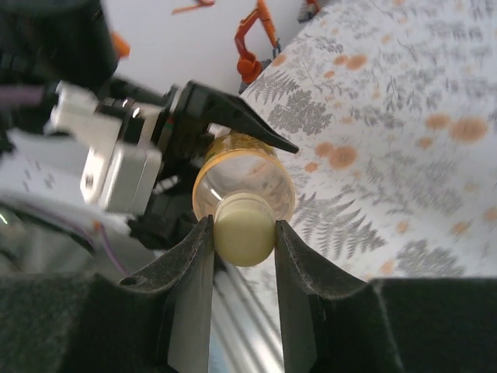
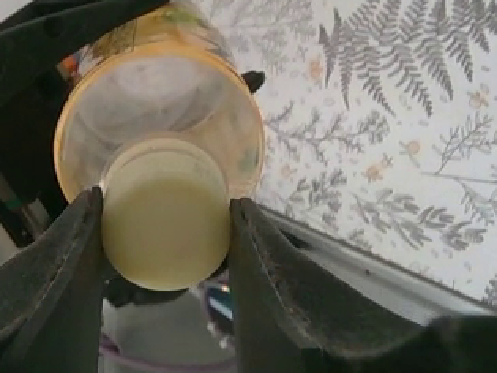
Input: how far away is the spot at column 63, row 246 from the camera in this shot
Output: About 0.105 m
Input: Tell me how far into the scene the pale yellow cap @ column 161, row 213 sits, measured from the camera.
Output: About 0.138 m
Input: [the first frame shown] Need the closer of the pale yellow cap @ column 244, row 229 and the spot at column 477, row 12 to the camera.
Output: The pale yellow cap @ column 244, row 229
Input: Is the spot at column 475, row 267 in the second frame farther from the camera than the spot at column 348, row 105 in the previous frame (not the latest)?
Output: No
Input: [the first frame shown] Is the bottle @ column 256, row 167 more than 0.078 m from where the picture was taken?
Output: Yes
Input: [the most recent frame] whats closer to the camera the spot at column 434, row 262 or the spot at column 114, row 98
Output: The spot at column 114, row 98
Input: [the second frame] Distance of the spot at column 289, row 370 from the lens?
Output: About 0.080 m
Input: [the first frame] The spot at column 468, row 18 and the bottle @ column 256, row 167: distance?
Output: About 0.543 m
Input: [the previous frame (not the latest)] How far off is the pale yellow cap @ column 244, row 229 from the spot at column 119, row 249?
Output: About 0.689 m
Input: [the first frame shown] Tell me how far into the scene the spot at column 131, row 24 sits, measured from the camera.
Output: About 0.638 m
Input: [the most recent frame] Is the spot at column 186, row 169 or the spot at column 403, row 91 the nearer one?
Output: The spot at column 186, row 169
